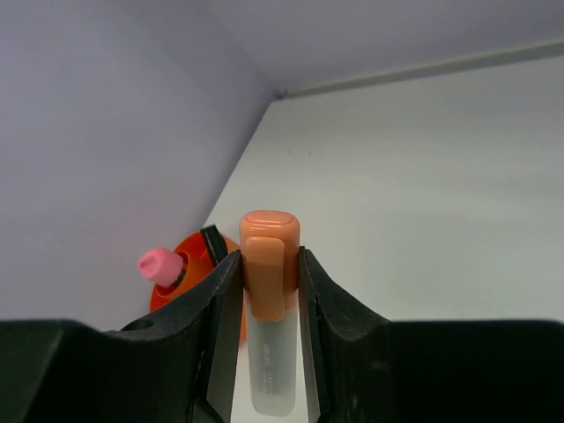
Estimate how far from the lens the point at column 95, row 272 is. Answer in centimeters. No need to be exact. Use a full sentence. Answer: The camera is separated from the point at column 95, row 272 by 56 cm.
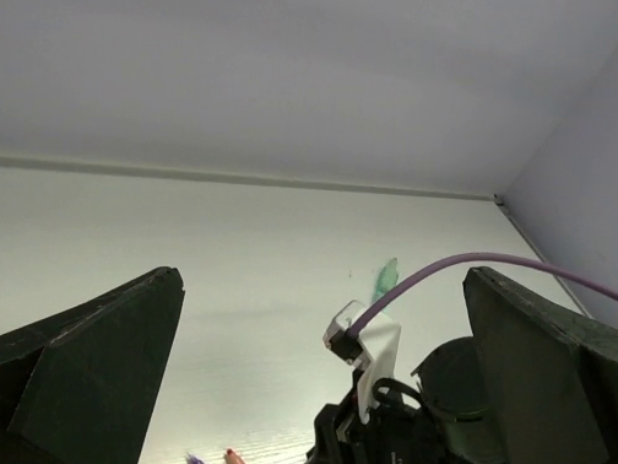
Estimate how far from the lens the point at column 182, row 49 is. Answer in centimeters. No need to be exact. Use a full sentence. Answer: The camera is separated from the point at column 182, row 49 by 62 cm.
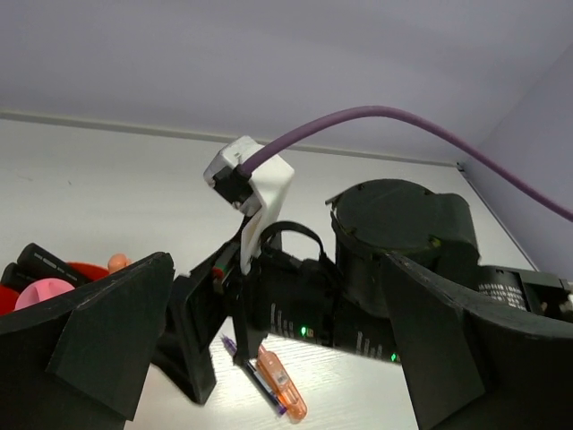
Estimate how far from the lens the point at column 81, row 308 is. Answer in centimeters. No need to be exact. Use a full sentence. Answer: The camera is separated from the point at column 81, row 308 by 9 cm.
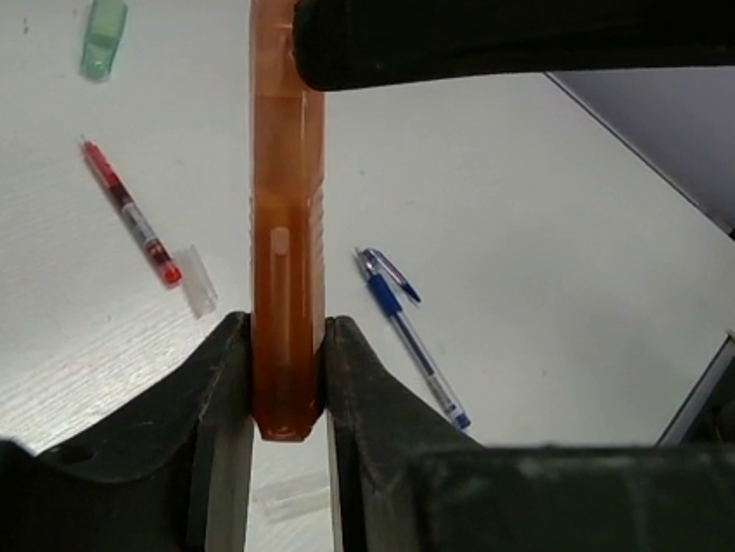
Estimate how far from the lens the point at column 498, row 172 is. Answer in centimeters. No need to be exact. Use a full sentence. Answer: The camera is separated from the point at column 498, row 172 by 58 cm.
